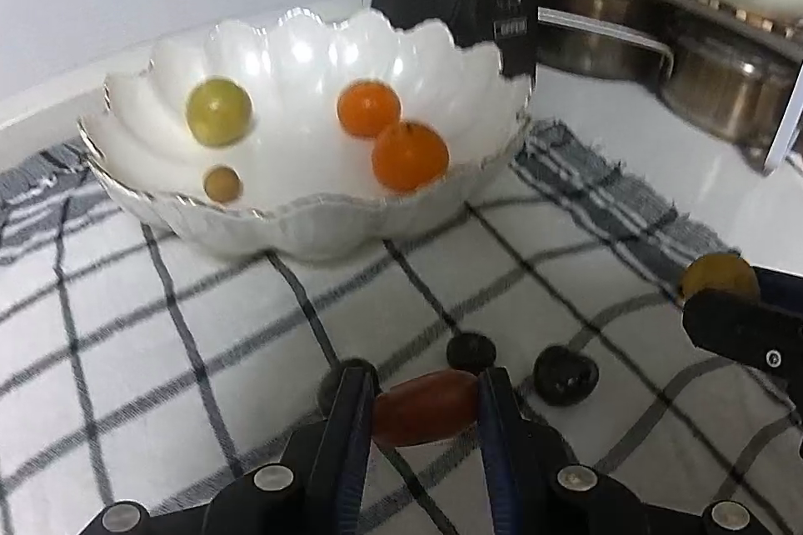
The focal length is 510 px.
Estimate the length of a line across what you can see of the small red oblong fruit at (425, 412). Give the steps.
Actual size ≈ 1.7 cm
Edge pixels: (418, 376), (431, 443)
Size in pixels = √((431 − 418)² + (443 − 376)²) = 68 px
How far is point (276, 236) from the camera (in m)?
0.222
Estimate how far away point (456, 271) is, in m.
0.278
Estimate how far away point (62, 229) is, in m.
0.279
